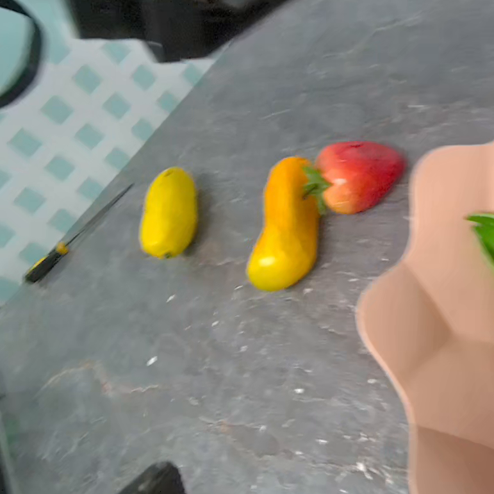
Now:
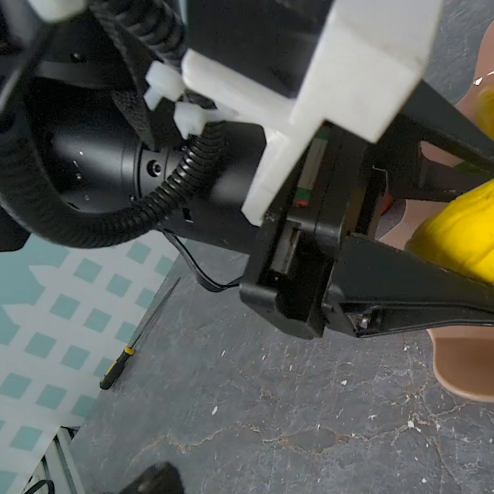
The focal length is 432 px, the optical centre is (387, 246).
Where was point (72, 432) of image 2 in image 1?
out of view
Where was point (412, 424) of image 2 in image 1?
[362, 467]
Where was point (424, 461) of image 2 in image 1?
out of view
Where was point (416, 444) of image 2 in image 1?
[362, 490]
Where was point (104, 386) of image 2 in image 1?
[29, 279]
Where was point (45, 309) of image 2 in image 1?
out of view
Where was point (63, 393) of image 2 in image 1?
out of view
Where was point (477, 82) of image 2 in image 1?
out of view
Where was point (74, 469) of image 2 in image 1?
out of view
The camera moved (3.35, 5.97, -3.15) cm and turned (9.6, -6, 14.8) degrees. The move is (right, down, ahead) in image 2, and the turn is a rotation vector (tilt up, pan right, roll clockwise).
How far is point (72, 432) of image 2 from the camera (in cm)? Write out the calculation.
Same point in image 1: out of view, so can't triangulate
Depth by eye ≈ 67.4 cm
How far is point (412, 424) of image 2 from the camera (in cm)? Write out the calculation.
Same point in image 1: (362, 467)
Lens distortion: small, but non-square pixels can throw off triangulation
Depth by eye ≈ 26.5 cm
